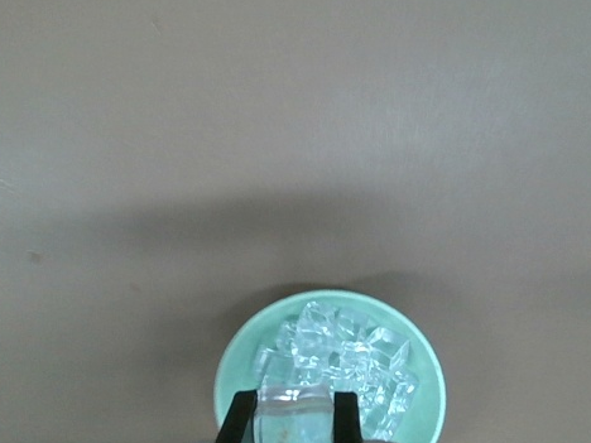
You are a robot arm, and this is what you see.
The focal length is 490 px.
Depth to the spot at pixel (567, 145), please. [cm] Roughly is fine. about 30 cm
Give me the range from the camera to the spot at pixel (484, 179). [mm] about 312 mm
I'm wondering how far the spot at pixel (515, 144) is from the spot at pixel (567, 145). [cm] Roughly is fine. about 3 cm
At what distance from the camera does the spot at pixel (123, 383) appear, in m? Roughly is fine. about 0.35 m
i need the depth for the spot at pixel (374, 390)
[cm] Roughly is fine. about 31 cm
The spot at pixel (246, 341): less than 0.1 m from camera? no
